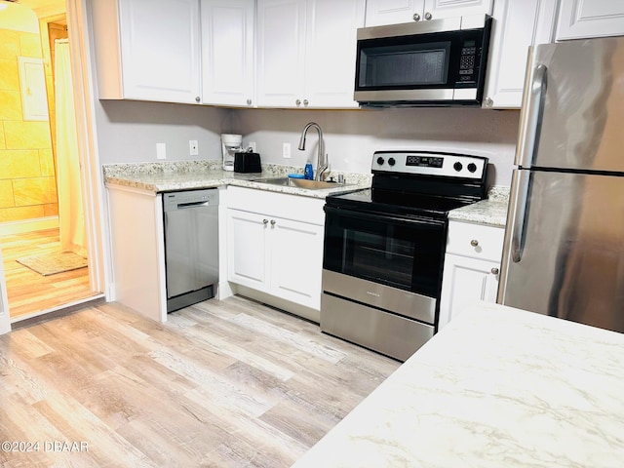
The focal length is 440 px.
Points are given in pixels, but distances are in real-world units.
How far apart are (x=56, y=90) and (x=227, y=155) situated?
1.73m

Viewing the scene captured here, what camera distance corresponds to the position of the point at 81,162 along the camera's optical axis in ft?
10.0

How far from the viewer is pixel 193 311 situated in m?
3.05

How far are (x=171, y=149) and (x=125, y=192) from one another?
64 cm

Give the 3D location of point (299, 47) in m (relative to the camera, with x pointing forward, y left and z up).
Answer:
(2.92, 0.08, 1.23)

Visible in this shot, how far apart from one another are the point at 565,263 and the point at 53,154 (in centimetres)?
493

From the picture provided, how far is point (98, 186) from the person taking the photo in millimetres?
3014

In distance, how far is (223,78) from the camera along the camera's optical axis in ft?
10.4

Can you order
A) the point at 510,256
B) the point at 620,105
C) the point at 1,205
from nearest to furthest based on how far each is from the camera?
1. the point at 620,105
2. the point at 510,256
3. the point at 1,205

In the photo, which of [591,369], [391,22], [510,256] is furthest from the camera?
[391,22]

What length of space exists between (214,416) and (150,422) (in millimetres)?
273

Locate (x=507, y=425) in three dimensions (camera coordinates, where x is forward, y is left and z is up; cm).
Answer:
(60, -26, -26)

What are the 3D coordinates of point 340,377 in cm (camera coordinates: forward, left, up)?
(231, -15, -75)

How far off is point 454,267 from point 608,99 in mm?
952

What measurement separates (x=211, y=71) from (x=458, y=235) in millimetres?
2099

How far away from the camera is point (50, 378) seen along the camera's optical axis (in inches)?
87.0

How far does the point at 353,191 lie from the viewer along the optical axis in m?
2.73

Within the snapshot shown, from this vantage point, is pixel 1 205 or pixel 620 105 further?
pixel 1 205

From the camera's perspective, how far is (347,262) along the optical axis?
2.56 metres

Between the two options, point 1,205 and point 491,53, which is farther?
point 1,205

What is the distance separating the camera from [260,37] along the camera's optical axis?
3.12m

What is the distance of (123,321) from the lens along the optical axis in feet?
9.46

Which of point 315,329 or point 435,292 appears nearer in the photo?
point 435,292
